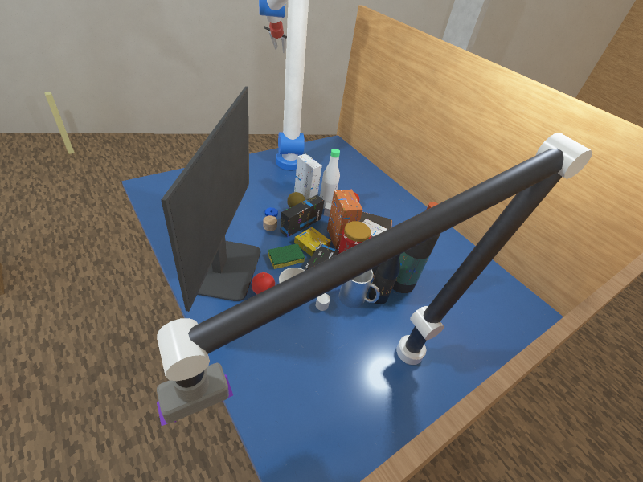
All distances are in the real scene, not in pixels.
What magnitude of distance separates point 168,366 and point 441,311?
0.59m

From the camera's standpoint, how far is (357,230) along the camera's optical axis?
3.576ft

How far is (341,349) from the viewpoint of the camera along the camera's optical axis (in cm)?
95.2

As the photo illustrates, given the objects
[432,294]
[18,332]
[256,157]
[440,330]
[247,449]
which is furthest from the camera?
[18,332]

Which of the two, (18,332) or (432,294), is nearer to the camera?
(432,294)

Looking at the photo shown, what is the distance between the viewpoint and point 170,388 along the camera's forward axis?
551 millimetres

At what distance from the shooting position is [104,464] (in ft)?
4.69

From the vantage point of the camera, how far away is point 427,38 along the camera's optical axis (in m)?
1.22

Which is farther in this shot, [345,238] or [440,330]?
[345,238]

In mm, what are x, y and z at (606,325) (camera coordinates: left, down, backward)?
(-1800, 536, -2289)

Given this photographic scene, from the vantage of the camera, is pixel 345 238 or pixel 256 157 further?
pixel 256 157

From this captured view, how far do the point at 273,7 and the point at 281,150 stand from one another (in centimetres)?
53.1

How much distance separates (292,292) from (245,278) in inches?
23.79

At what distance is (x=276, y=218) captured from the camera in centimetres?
124.7

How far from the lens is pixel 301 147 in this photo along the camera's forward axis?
146.7 centimetres

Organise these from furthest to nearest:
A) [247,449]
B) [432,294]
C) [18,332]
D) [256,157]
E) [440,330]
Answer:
[18,332]
[256,157]
[432,294]
[440,330]
[247,449]

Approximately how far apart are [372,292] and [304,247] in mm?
273

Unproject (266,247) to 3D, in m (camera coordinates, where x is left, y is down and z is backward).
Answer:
(0.179, 0.022, -1.181)

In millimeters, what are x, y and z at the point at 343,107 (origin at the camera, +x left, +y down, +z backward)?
(-104, -627, -1698)

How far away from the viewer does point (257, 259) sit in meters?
1.13

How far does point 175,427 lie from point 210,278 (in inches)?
35.92

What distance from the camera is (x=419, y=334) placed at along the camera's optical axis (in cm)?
87.7

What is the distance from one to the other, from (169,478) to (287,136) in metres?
1.43
